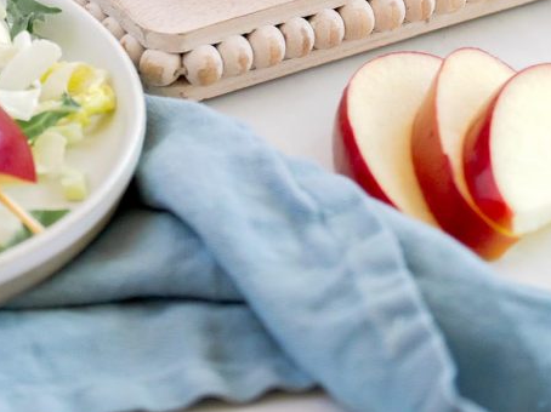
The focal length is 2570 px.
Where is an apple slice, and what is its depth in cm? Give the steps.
Pixel: (448, 146)
Edges: (455, 51), (460, 240)
Size in the image = √((460 − 455)² + (240 − 51)²) = 189 px
True size ≈ 4.6 cm
Distance = focal length × true size / size in the image = 2570 × 4.6 / 189 = 62.6 cm
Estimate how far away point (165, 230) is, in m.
0.621
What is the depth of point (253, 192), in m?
0.620
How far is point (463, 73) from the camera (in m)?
0.645
